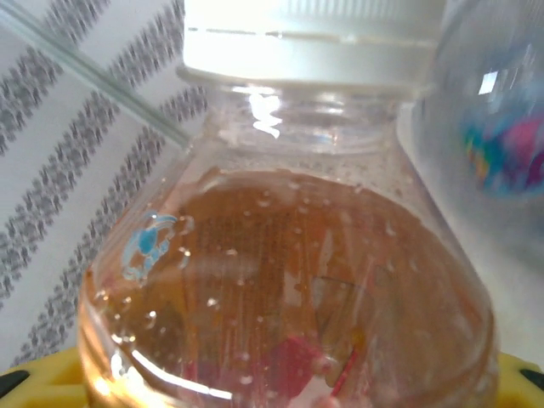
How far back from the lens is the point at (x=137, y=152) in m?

That's 0.831m.

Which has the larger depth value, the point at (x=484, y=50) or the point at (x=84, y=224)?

The point at (x=84, y=224) is the farther one.

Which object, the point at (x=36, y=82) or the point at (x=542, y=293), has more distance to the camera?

The point at (x=36, y=82) lies farther out.

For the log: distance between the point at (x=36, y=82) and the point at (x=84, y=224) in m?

Around 0.311m.

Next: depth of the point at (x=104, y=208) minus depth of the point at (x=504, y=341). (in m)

By about 0.423m.

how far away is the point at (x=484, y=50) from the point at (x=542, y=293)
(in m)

0.262m or so.

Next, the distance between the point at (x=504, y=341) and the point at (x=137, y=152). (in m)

It's about 0.806m.

